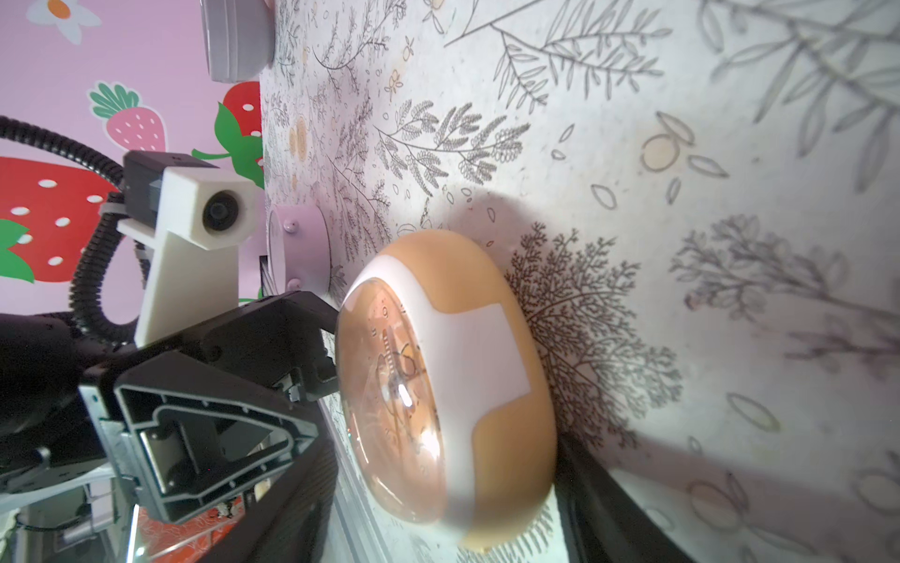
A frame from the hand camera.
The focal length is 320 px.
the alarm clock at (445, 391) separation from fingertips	3.0 centimetres
